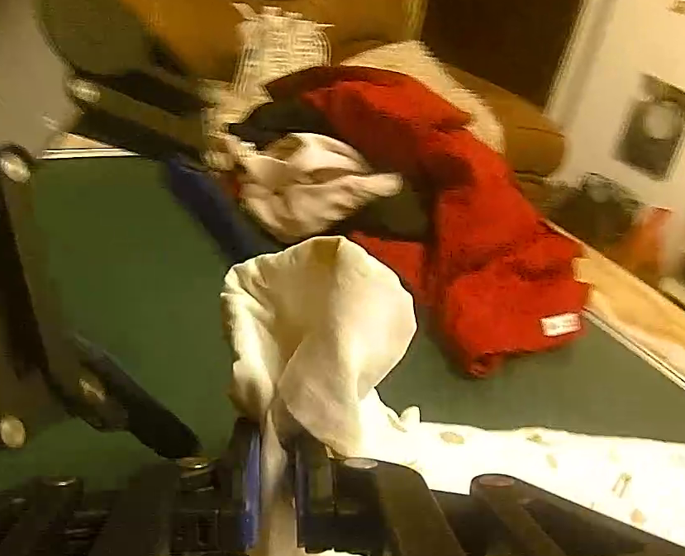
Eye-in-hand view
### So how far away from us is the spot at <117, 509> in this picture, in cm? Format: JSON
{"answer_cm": 8}

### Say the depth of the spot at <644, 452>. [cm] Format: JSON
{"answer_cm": 36}

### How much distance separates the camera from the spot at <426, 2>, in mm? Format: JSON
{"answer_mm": 2962}

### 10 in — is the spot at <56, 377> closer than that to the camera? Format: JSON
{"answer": true}

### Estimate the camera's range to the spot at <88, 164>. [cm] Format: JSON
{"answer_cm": 50}

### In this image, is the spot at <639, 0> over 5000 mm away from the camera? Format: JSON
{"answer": false}

